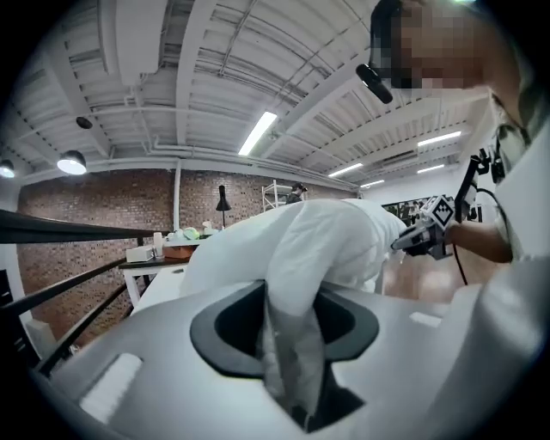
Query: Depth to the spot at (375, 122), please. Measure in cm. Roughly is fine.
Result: Approx. 210 cm
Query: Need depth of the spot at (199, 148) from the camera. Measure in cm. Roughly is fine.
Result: Approx. 230 cm
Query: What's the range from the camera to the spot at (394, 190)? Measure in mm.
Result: Approx. 4339 mm
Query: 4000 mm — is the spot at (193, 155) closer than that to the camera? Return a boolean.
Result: True
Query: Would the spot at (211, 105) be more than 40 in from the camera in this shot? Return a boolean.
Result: True
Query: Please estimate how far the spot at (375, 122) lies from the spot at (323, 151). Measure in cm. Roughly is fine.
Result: Approx. 148 cm
